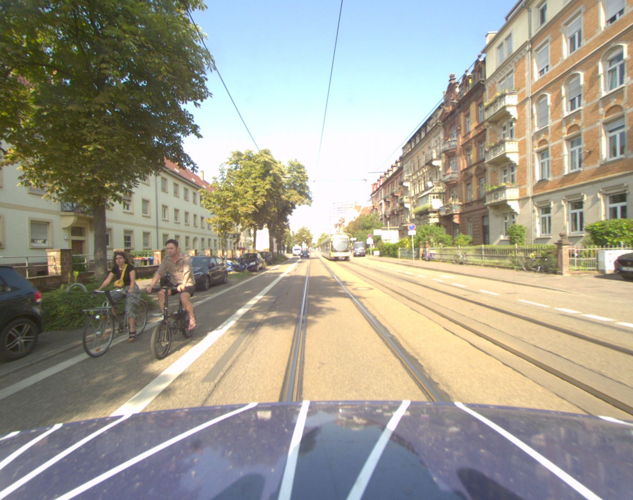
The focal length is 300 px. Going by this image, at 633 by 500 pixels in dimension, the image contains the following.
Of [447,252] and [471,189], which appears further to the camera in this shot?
[471,189]

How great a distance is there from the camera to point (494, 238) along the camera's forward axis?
1091 inches

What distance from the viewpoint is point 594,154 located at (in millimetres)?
18182

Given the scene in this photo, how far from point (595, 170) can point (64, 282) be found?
27453 mm

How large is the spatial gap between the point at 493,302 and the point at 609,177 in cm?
1513

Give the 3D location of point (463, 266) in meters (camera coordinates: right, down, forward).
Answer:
(9.97, 1.16, 20.63)

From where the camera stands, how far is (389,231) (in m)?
44.3

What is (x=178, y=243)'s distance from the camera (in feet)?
110

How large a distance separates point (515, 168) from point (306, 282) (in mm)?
24786

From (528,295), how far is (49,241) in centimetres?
2352

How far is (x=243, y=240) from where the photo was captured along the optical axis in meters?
65.1

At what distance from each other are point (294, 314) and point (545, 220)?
929 inches

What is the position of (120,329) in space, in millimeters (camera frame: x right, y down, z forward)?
(-3431, 1386, 5007)

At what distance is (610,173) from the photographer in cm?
1727

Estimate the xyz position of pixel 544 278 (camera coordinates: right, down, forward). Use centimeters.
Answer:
(974, 126, 1311)

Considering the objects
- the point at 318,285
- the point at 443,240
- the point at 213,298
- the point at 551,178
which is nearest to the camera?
the point at 213,298

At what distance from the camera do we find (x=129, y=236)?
24097mm

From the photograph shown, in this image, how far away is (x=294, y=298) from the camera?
10.0 meters

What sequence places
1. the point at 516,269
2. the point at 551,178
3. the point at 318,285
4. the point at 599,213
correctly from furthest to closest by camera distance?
1. the point at 551,178
2. the point at 599,213
3. the point at 516,269
4. the point at 318,285

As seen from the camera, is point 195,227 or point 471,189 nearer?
point 471,189

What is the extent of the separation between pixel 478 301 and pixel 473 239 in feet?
68.8

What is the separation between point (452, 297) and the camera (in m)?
9.46

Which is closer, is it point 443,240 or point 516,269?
point 516,269
